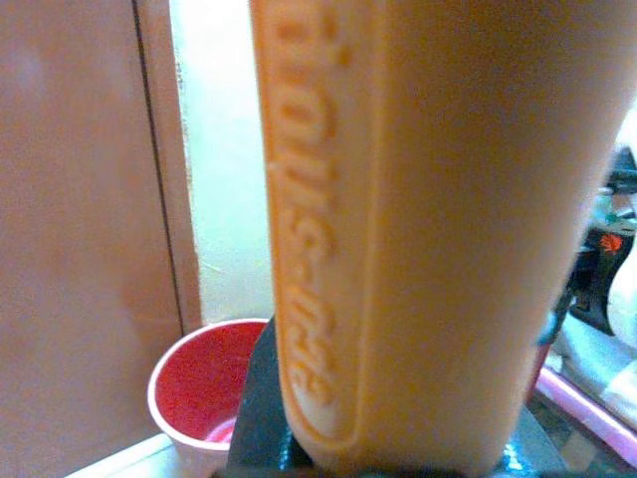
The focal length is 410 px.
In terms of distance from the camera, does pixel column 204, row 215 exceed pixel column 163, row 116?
Yes
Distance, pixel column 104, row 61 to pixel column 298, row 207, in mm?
Roughly 609 millimetres
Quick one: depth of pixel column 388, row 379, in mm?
Roughly 62 millimetres
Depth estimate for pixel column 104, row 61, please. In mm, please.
Roughly 541 millimetres
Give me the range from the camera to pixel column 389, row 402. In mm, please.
Roughly 63 millimetres
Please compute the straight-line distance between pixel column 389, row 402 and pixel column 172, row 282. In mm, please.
Roughly 741 millimetres
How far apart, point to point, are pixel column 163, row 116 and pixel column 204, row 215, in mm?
Roughly 183 millimetres
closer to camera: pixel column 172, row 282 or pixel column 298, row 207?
Pixel column 298, row 207
